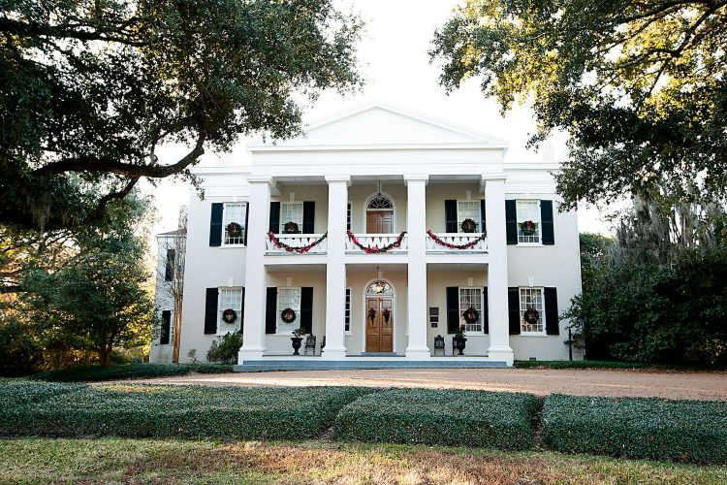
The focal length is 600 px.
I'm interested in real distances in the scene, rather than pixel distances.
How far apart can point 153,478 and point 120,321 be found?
13.9 m

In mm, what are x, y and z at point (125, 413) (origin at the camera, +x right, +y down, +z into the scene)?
(-2803, 2015, 7059)

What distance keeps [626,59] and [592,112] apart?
1.00m

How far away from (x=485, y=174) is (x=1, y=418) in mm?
14771

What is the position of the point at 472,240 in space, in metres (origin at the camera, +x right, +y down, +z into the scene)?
(3.48, -0.08, 19.14)

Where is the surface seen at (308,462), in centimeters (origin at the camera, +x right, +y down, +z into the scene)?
(-50, 202, 551)

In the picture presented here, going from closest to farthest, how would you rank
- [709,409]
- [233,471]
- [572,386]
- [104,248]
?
[233,471] → [709,409] → [572,386] → [104,248]

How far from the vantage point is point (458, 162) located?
1897 centimetres

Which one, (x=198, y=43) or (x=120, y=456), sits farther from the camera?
(x=198, y=43)

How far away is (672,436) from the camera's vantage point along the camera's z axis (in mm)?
5992

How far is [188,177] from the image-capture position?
1030cm

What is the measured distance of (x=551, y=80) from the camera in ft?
33.8

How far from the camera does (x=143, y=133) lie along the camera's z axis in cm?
938

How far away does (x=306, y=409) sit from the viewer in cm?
718

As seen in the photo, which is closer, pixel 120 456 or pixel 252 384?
pixel 120 456

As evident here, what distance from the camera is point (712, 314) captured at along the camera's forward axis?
15.7 metres

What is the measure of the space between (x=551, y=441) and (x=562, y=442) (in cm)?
17

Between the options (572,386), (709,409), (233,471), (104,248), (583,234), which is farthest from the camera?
(583,234)

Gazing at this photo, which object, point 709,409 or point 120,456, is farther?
point 709,409

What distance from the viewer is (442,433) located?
256 inches

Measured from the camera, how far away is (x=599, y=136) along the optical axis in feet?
33.7

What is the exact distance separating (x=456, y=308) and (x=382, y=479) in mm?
15027

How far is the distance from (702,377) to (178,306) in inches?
676
